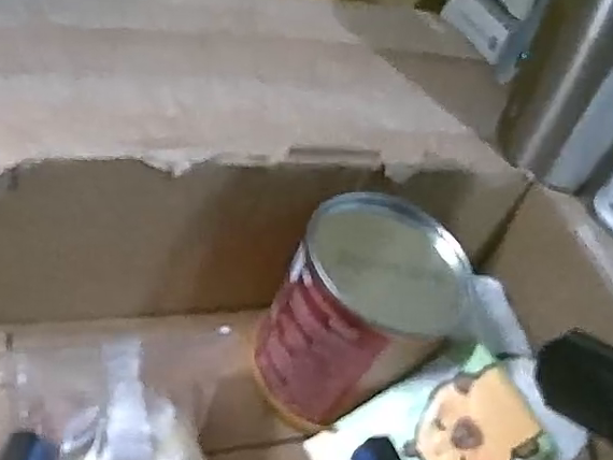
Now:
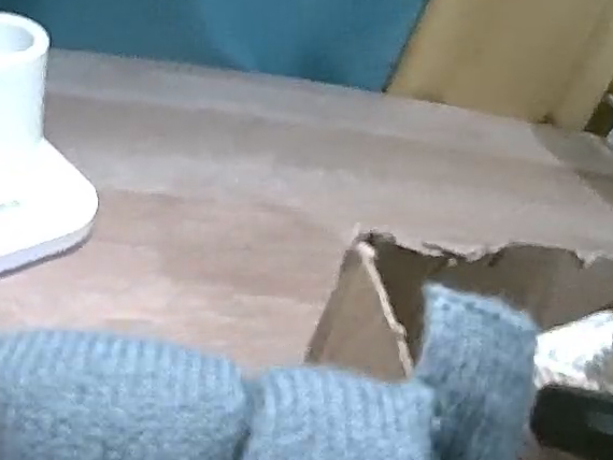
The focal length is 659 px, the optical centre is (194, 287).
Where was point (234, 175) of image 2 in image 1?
out of view
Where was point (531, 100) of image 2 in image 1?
out of view
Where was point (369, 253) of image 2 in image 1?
out of view
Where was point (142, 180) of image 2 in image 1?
out of view
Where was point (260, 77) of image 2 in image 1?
out of view
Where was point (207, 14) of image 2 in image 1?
out of view
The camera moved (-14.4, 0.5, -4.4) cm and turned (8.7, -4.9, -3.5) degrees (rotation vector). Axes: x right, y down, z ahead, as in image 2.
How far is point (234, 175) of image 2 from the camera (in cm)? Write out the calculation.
Same point in image 1: out of view, so can't triangulate
Estimated depth ≈ 35.5 cm
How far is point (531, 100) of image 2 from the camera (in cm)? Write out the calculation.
Same point in image 1: out of view, so can't triangulate
Estimated depth ≈ 51.0 cm
